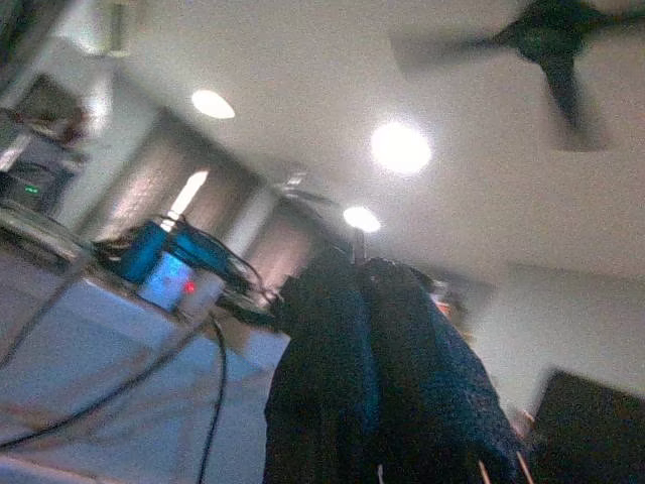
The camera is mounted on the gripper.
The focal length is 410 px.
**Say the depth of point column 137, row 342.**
46.5 centimeters

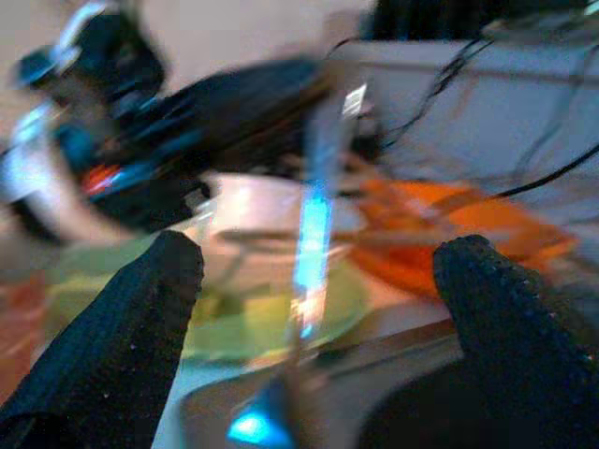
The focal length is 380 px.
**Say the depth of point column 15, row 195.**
15.6 centimeters

